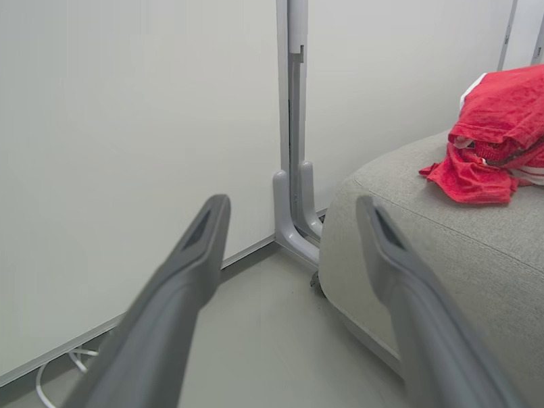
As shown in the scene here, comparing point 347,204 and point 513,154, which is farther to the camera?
point 347,204

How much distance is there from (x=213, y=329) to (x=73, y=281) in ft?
0.885

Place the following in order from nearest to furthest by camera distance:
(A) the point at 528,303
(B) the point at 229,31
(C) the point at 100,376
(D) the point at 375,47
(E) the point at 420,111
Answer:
1. (C) the point at 100,376
2. (A) the point at 528,303
3. (B) the point at 229,31
4. (D) the point at 375,47
5. (E) the point at 420,111

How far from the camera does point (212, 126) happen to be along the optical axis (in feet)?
1.963

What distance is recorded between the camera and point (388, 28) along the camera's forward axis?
765mm

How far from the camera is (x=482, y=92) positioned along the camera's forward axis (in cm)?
40.2

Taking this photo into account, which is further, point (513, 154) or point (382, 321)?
point (382, 321)

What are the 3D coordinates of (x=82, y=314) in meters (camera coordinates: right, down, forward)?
(-0.316, 0.184, 0.591)

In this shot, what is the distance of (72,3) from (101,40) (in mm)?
51

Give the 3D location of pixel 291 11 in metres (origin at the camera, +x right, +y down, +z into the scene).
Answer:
(0.037, -0.370, 0.605)

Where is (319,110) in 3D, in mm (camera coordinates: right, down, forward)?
(110, -216, 743)

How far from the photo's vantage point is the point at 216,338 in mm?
674

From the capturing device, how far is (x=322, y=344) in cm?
64.0

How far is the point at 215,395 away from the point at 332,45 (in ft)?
2.329

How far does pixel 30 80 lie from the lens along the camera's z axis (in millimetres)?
419

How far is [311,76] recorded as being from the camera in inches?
27.20

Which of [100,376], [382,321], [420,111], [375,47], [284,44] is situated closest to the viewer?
[100,376]

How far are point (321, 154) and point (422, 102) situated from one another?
45.1cm

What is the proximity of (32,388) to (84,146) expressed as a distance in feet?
1.442

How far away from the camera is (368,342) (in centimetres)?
54.6

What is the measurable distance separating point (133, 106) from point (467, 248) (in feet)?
1.614

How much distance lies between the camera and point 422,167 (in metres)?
0.464

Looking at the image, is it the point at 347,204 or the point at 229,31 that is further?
the point at 229,31
